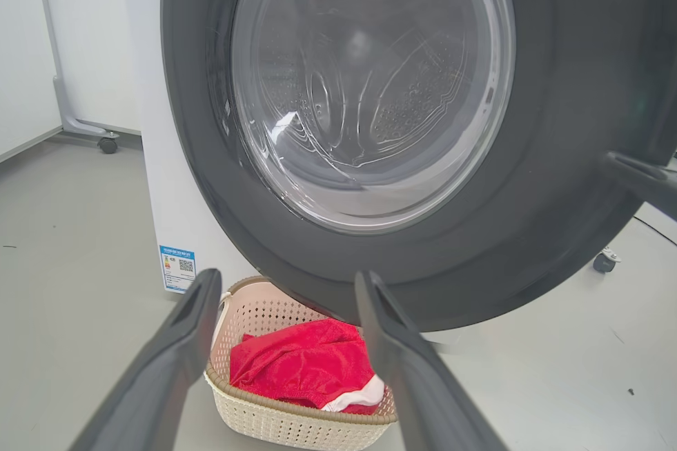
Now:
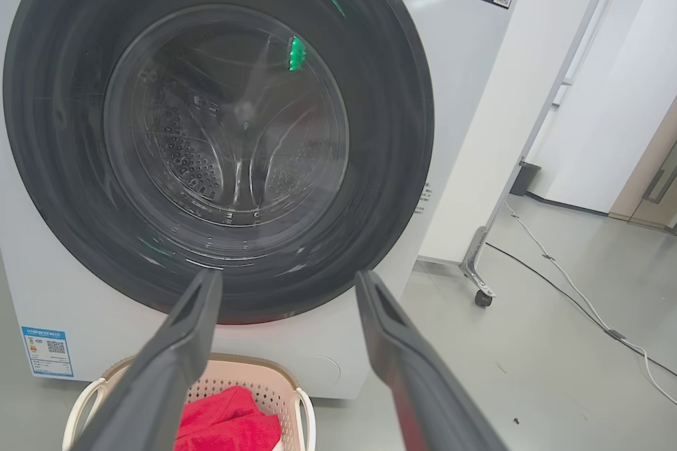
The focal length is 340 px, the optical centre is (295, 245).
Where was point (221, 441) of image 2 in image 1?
[329, 359]
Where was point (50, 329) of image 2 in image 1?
[183, 249]
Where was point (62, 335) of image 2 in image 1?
[192, 255]
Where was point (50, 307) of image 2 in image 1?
[182, 231]
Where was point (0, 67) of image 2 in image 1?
[153, 2]
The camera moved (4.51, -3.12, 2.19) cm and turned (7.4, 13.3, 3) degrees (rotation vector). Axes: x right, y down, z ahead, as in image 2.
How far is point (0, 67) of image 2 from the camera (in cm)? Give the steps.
Same point in image 1: (153, 2)
Lens distortion: too large to triangulate
Estimated depth ≈ 31.8 cm
